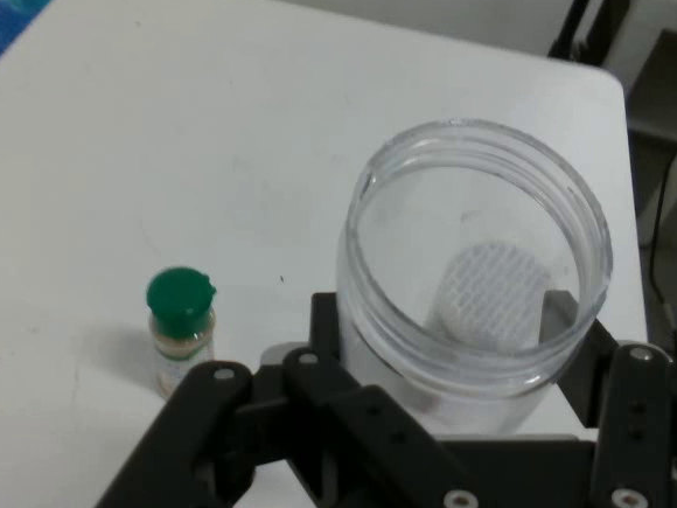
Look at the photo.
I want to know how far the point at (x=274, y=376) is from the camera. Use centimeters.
About 15.0 centimeters.
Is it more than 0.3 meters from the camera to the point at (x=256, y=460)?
No
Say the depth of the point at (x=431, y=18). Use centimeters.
The depth is 105.5 centimeters.
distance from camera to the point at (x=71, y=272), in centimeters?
I'd say 51.4 centimeters.
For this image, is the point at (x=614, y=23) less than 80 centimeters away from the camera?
No
